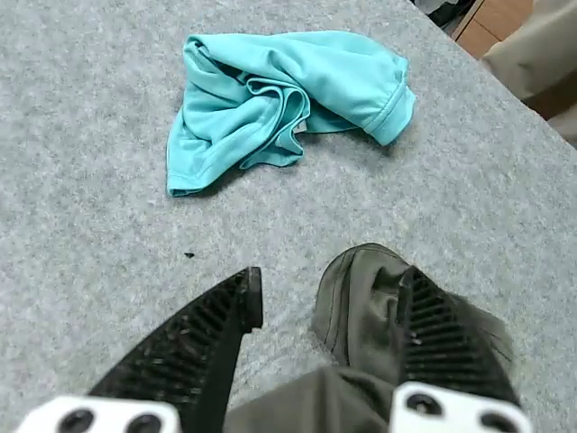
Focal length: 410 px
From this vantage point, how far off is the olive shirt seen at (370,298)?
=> Around 25.9cm.
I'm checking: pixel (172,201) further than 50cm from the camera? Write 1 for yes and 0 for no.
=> 0
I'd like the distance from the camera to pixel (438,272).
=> I'd say 30.8cm.
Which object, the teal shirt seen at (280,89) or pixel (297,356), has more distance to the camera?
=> It would be the teal shirt seen at (280,89).
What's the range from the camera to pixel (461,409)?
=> That's 7.3cm.
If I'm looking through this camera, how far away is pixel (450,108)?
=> Estimated at 38.4cm.
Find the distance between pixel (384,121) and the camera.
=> Looks like 31.9cm.
